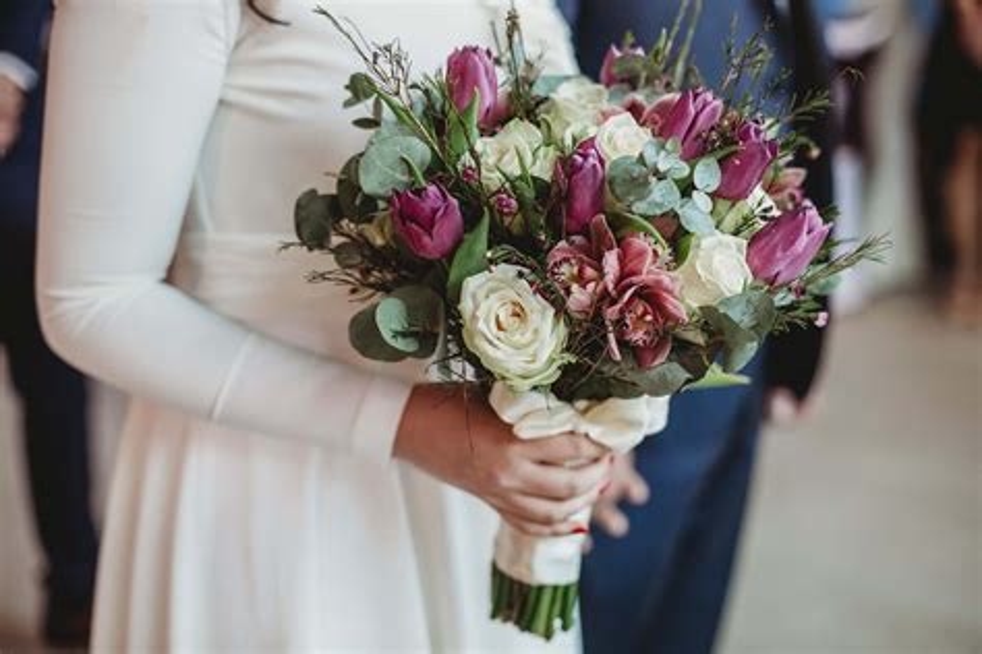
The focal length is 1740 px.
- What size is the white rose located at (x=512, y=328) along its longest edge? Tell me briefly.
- My estimate is 2.8in.
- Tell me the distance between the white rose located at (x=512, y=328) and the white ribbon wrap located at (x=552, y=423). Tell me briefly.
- Estimated: 4.4in.
